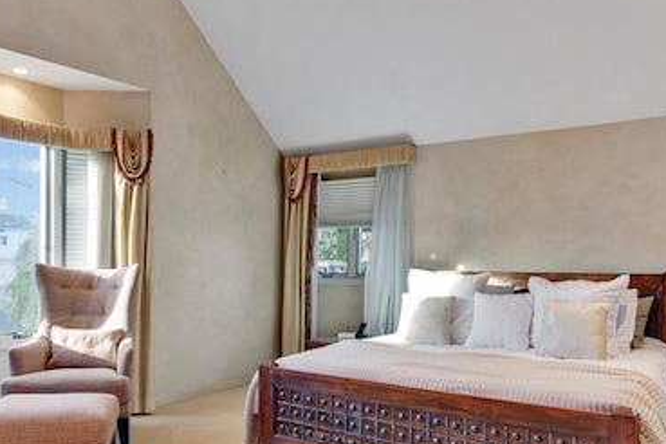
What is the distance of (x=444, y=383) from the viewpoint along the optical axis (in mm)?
3055

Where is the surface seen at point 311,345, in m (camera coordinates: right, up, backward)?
(-0.22, -1.17, -5.61)

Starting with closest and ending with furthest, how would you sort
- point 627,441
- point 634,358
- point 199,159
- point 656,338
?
1. point 627,441
2. point 634,358
3. point 656,338
4. point 199,159

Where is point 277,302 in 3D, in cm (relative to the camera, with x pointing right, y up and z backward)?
(-59, -83, -609)

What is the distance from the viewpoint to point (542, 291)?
14.1 ft

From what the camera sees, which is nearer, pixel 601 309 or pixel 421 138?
pixel 601 309

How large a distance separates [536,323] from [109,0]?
3.79 metres

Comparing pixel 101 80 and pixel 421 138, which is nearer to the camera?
pixel 101 80

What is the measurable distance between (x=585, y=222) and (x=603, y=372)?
1.82 meters

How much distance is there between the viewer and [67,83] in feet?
14.7

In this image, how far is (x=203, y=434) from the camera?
3976mm

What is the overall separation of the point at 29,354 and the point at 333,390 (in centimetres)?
191

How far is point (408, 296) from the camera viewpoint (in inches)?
183

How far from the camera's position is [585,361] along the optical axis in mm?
3509

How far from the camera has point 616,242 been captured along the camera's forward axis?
465cm

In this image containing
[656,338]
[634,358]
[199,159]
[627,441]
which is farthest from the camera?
[199,159]

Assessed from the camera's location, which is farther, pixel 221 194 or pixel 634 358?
pixel 221 194

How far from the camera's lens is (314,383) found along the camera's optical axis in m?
3.37

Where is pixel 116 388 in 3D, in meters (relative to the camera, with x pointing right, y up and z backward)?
(-1.31, -1.01, -3.46)

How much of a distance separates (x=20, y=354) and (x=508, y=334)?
312 cm

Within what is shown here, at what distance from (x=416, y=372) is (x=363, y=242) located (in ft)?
9.42

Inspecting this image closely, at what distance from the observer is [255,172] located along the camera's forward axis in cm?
583

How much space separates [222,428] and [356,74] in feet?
9.82
